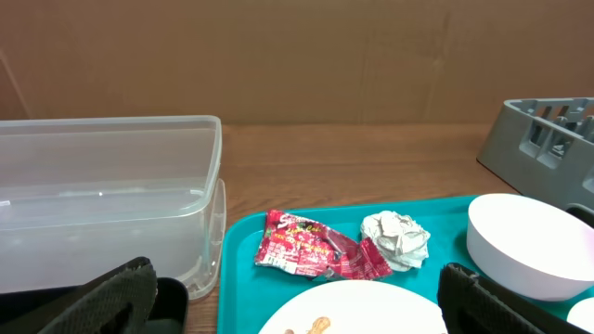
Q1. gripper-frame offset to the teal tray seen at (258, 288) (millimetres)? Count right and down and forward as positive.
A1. [-37, +153, +133]

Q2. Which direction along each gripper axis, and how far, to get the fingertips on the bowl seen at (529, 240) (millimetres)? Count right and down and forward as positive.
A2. [+224, +118, +158]

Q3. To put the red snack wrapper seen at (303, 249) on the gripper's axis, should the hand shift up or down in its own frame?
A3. down

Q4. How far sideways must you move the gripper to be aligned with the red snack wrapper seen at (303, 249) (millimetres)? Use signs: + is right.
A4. +6

